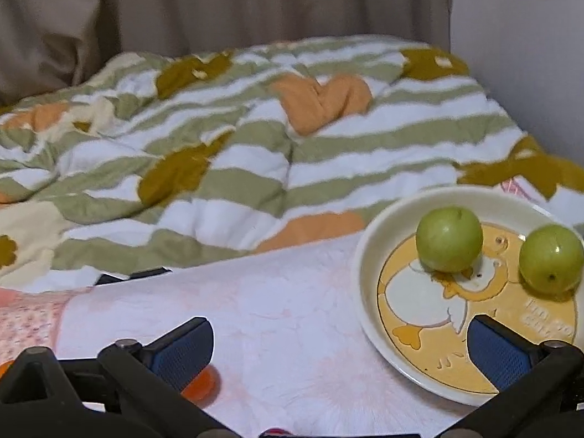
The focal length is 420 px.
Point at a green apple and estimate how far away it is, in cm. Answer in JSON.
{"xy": [450, 232], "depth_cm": 29.9}
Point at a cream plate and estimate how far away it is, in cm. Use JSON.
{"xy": [416, 315], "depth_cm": 29.9}
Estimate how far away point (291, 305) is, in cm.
31.4
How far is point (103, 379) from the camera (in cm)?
8.4
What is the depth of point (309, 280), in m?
0.33
